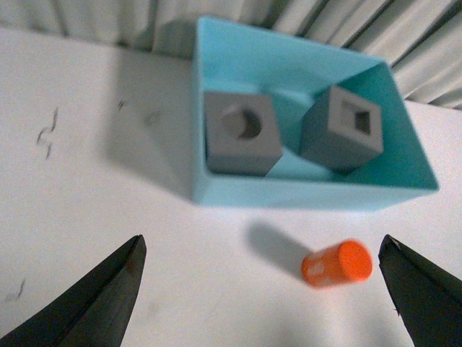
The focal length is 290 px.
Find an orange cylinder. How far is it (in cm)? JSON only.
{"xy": [336, 263], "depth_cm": 31.0}
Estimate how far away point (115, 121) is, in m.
0.390
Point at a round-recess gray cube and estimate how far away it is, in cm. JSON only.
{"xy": [225, 147], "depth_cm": 32.3}
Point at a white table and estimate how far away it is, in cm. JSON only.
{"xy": [93, 217], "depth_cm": 33.0}
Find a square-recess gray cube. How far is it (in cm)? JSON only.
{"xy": [324, 144], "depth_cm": 41.1}
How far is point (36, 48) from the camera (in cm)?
40.1
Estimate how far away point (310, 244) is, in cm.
39.7
